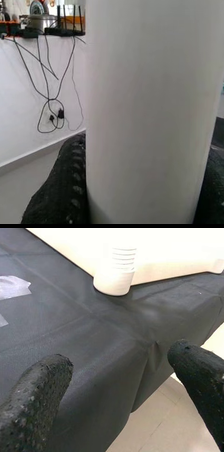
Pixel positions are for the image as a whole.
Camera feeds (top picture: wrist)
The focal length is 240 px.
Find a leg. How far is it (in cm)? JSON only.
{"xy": [150, 121], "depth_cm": 5.3}
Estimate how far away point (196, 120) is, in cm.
5.4
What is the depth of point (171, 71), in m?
0.051
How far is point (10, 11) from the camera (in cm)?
128.2
